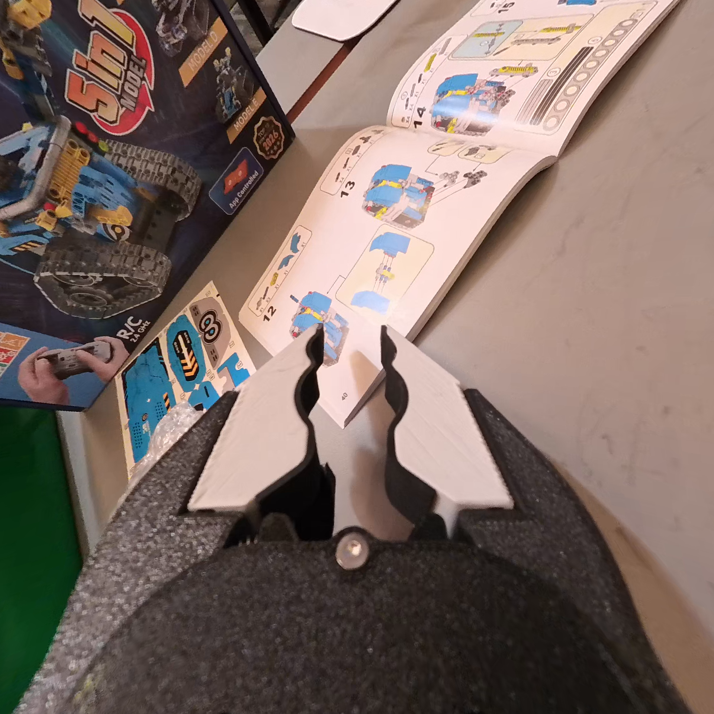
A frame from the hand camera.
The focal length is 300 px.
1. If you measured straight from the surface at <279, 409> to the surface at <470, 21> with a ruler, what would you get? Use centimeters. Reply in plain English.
About 30.3cm, straight-line.
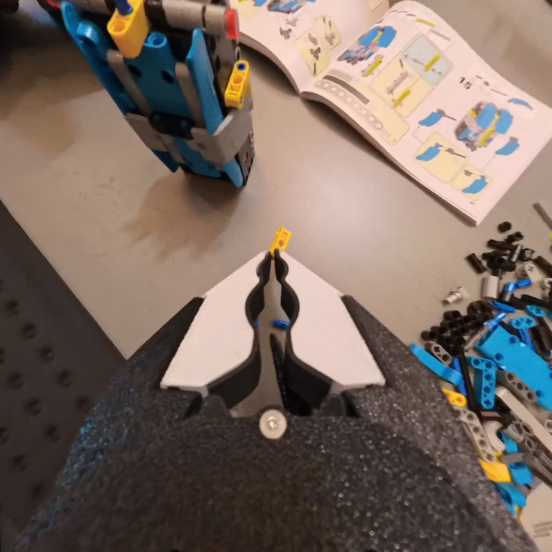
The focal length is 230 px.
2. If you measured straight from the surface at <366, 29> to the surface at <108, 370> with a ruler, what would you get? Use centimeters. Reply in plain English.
About 35.9cm, straight-line.
